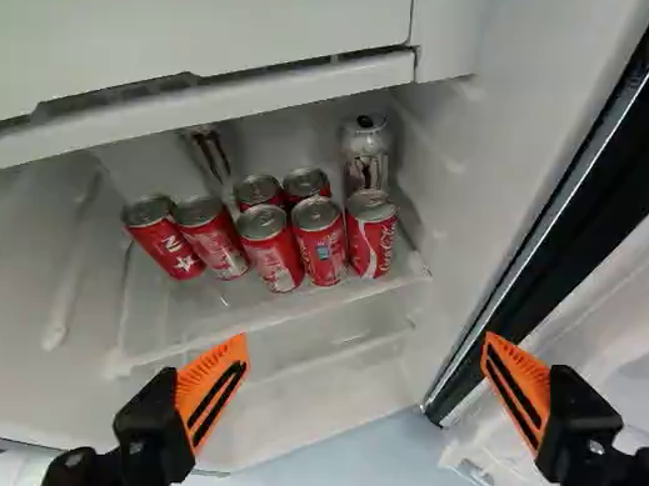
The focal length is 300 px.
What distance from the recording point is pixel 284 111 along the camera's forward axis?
0.478 metres

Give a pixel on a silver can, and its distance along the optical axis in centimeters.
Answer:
(365,153), 34.7 centimeters

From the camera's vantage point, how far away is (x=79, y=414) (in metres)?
0.297

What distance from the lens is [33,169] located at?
0.350m

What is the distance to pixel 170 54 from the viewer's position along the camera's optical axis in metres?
0.172

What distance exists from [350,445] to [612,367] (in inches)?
22.82

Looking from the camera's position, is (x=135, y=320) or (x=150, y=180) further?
(x=150, y=180)

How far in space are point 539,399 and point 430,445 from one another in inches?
22.97

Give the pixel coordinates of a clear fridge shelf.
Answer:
(289, 316)

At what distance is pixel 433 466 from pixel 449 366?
26.5 cm

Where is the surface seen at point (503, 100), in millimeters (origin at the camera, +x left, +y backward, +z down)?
(-116, -191, -92)

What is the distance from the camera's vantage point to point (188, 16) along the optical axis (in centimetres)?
16.2

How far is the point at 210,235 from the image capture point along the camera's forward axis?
0.361 meters

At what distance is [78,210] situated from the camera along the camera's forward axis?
1.308ft

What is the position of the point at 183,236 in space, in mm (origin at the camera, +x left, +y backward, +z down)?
(168, -388, -5)

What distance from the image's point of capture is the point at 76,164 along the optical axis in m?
0.423

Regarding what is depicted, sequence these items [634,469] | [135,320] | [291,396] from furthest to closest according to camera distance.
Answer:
[291,396] → [135,320] → [634,469]

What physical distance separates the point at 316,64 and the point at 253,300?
0.927 feet

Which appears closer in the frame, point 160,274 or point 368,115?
point 368,115
